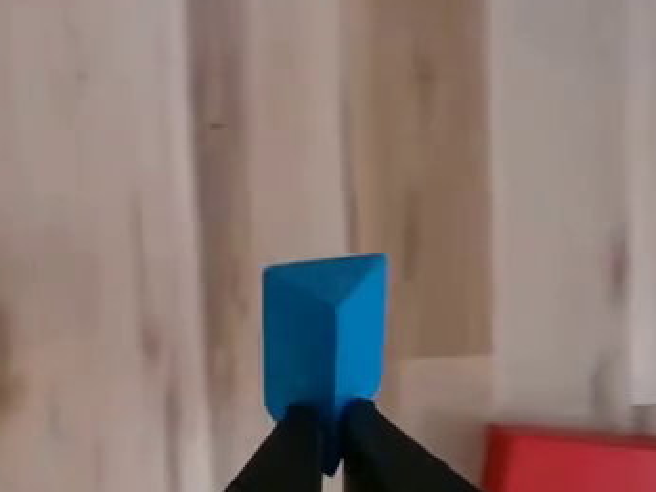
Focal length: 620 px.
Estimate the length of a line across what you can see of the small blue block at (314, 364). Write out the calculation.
True size ~ 2.1 cm
Endpoints: (264, 364), (381, 364)
Apparent size = 381 - 264 = 117 px
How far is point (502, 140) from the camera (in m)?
0.187
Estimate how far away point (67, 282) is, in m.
0.183
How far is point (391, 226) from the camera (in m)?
0.187
